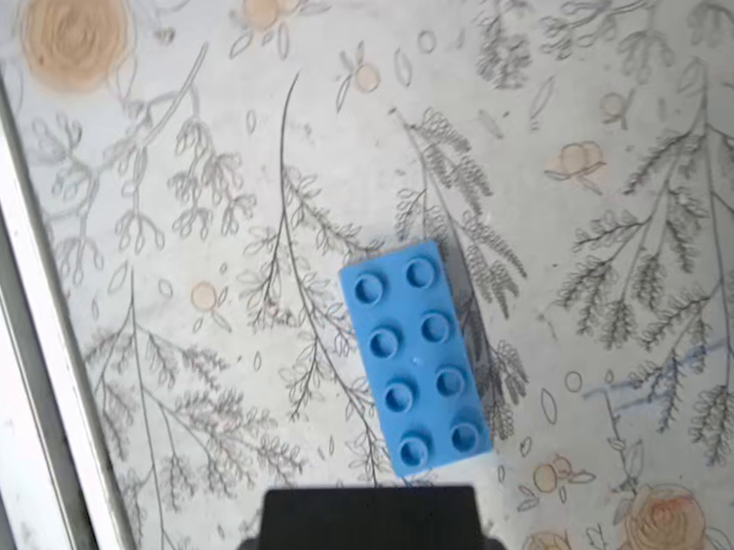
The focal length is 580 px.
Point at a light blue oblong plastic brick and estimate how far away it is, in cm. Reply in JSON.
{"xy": [417, 353], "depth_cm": 17.8}
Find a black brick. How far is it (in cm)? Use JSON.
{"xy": [371, 529], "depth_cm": 8.0}
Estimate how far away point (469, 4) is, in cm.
19.3
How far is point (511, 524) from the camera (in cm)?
19.9
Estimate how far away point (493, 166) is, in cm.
19.5
